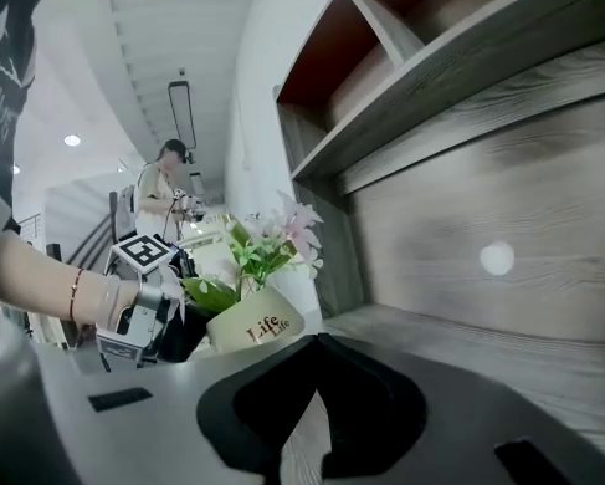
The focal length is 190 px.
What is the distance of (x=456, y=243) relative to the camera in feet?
0.775

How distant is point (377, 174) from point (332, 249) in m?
0.192

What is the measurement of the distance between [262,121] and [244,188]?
937 millimetres

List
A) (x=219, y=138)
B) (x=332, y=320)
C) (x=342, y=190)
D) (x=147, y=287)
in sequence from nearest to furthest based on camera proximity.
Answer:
(x=147, y=287) → (x=332, y=320) → (x=342, y=190) → (x=219, y=138)

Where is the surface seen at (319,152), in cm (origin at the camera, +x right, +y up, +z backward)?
(2.8, 15.2, -29.8)

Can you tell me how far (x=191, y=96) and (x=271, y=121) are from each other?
6.269ft

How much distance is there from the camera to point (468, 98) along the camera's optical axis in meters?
0.154

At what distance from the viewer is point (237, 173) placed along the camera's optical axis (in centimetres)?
201.3

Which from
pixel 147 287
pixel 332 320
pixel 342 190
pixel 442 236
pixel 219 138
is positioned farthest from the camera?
pixel 219 138

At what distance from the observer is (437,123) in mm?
206

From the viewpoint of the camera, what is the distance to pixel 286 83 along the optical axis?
1.158 ft

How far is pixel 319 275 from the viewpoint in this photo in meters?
0.413

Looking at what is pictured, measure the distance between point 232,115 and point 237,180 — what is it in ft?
2.533

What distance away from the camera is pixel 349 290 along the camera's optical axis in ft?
1.439

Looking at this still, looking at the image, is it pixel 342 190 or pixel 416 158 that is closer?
pixel 416 158

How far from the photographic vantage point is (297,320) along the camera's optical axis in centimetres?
23.6

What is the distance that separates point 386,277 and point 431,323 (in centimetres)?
13.6

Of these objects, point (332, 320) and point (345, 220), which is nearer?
point (332, 320)

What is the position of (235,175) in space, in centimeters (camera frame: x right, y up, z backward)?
(-83.1, 81.5, -219.9)

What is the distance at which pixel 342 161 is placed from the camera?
0.356 meters

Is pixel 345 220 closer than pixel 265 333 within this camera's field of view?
No

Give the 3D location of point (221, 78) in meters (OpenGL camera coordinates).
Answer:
(-0.944, 1.839, -1.662)

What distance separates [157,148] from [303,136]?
10.730ft
